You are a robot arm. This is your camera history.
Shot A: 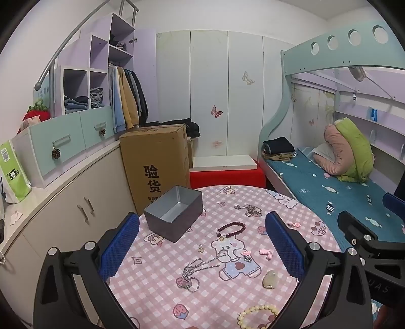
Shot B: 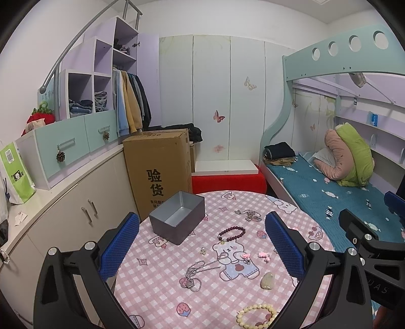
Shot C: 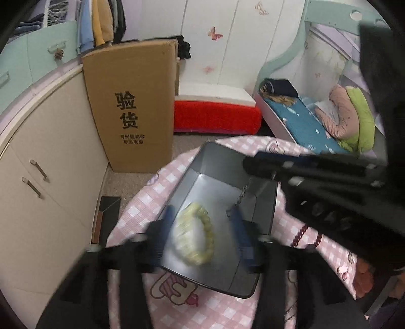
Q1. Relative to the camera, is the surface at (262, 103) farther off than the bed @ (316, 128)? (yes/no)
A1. yes

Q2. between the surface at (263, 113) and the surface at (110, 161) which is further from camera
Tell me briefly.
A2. The surface at (263, 113) lies farther out.

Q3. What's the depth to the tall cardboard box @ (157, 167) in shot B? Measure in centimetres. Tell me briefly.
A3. 104.5 cm or so.

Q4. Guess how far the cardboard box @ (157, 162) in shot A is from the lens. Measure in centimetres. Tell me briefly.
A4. 101.9 cm or so.

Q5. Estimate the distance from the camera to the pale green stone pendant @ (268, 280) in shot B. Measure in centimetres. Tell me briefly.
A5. Depth: 24.5 cm.

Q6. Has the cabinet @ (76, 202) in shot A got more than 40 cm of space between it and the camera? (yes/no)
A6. yes

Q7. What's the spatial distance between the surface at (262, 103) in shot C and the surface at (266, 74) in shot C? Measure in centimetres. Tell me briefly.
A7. ~32.3 cm

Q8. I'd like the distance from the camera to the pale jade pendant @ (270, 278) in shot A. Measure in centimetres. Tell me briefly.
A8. Its depth is about 23.1 cm.

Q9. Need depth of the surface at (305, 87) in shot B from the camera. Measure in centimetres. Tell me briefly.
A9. Maybe 135.8 cm.

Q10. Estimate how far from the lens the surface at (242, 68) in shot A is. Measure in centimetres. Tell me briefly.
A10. Estimated at 135.5 cm.

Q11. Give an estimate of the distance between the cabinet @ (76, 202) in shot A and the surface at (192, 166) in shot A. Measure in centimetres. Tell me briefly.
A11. Just about 106.8 cm.

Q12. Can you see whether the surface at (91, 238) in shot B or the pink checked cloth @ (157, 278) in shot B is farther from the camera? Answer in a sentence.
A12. The surface at (91, 238) in shot B is the farther one.

